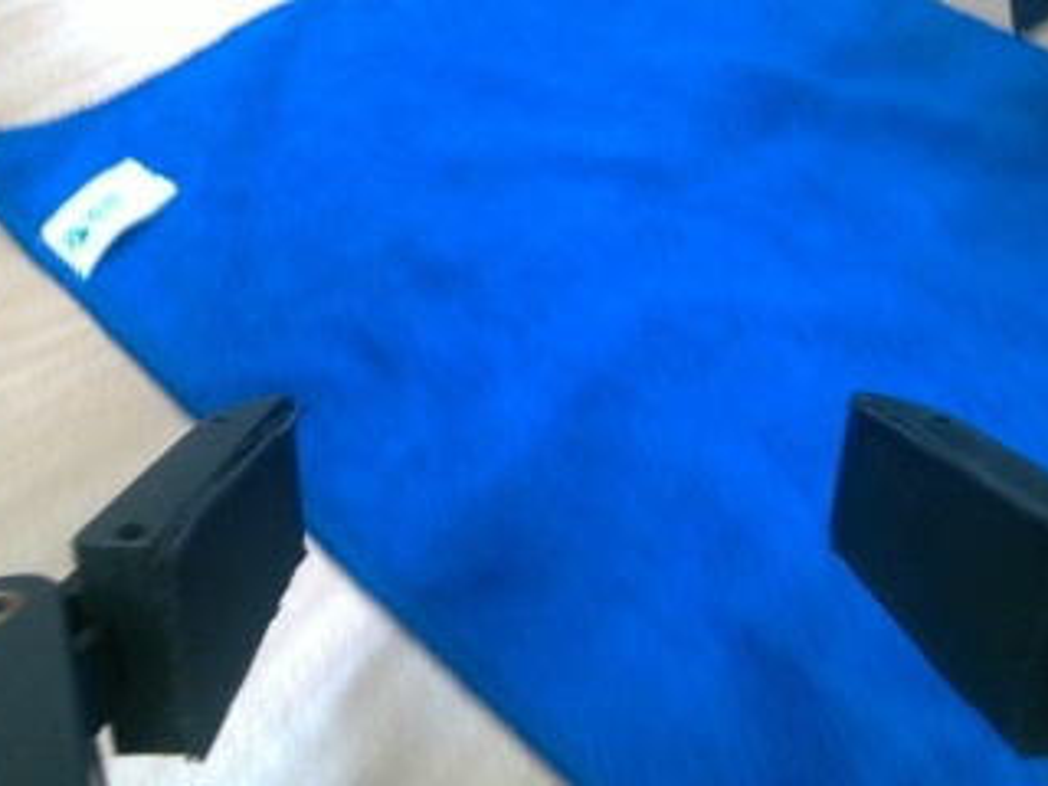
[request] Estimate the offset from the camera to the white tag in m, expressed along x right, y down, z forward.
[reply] (-0.104, -0.058, 0.202)
